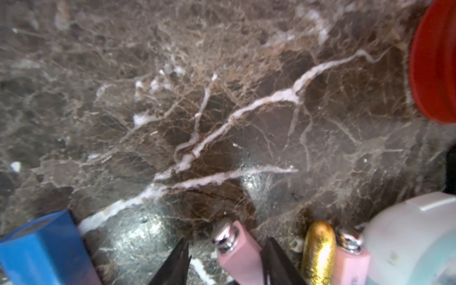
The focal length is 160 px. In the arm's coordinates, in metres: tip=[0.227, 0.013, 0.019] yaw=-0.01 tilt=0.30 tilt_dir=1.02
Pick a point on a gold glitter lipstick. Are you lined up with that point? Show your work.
Gold glitter lipstick: pixel (317, 265)
Where the gripper would land: (227, 234)
Error right in the picture ~ 0.060 m
Error up in the picture ~ -0.026 m
Picture right, in the arm's axes = (cos(yaw), sin(yaw)) = (cos(-0.01), sin(-0.01)) = (1.000, -0.010)
Picture up, in the arm's axes = (-sin(yaw), cos(yaw)) = (0.010, 1.000)
Move = error right * picture right + error up * picture up = 0.060 * (1.000, -0.010) + (-0.026) * (0.010, 1.000) = (0.060, -0.027) m
Goal = tip + move = (0.227, 0.013) + (0.060, -0.027) = (0.287, -0.014) m
Distance to move = sqrt(0.060**2 + (-0.027)**2) = 0.066 m
Lined up (within 0.02 m)? 0.066 >= 0.02, so no
